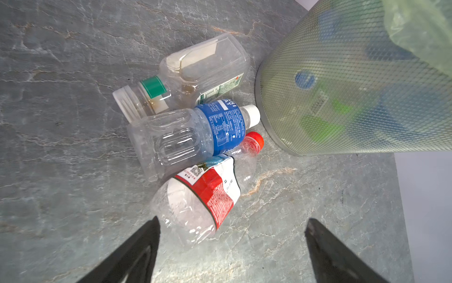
[request] You're trying to reach the bin at (342, 85). Move left or right?
[reply] right
[request] Per the end effector's camera, does it need to go up or down to point at the bin at (342, 85)?
[reply] up
[request] Tell me how much farther the gripper must advance to line up with the bin at (342, 85). In cm, please. Digits only.
[reply] 11.4
